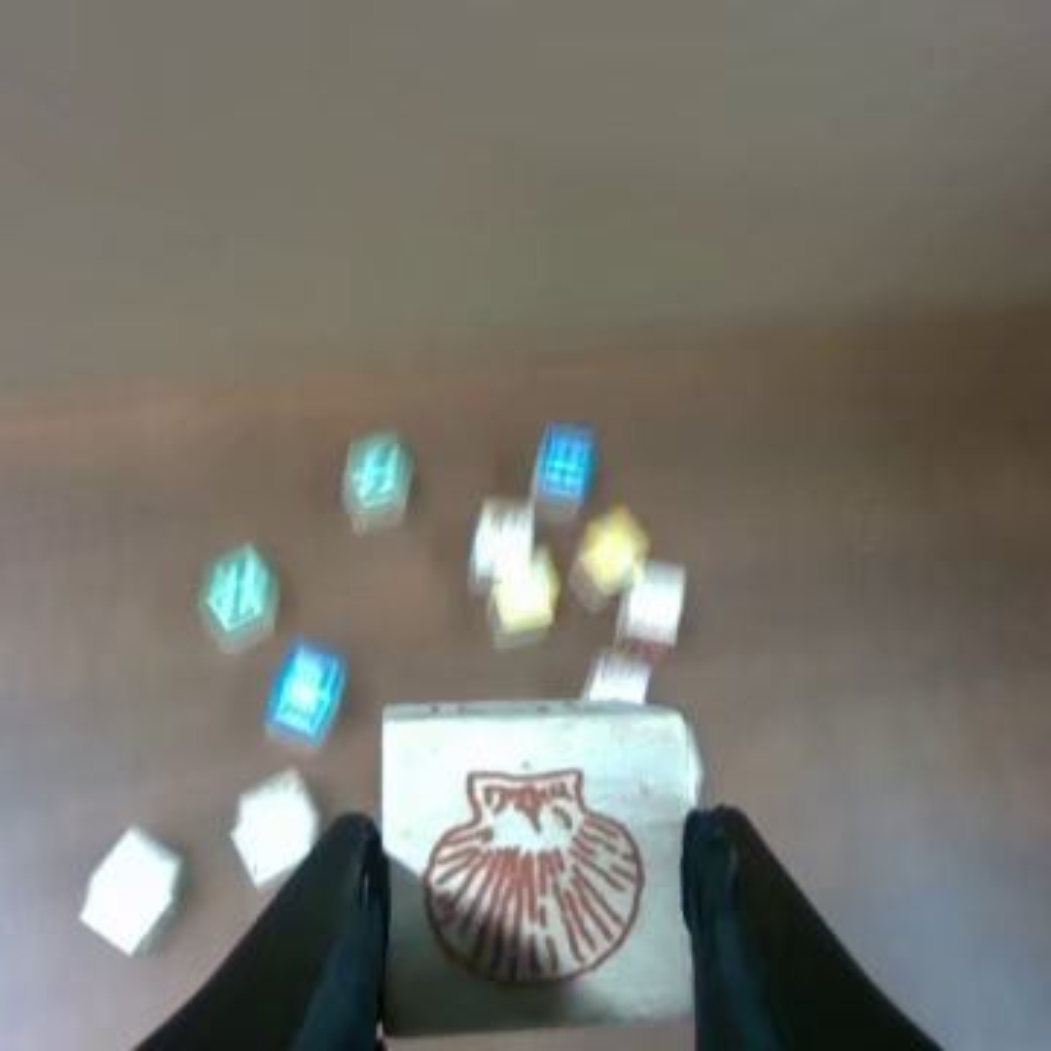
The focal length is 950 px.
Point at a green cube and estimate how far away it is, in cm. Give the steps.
Position in the image: (240, 585)
Edge pixels: (239, 547), (239, 649)
Size in the image = 649 − 547 = 102 px
Real size ≈ 5.1 cm
Depth = focal length × real size / size in the image = 950 × 5.1 / 102 = 47.5 cm
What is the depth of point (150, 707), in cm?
43.3
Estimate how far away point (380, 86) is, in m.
0.377
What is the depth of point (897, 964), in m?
0.431
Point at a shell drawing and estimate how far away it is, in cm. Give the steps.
Position in the image: (532, 880)
Edge pixels: (424, 875), (643, 875)
Size in the image = 643 − 424 = 219 px
Real size ≈ 2.2 cm
Depth = focal length × real size / size in the image = 950 × 2.2 / 219 = 9.5 cm
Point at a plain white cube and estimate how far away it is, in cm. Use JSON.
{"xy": [132, 894], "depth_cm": 38.6}
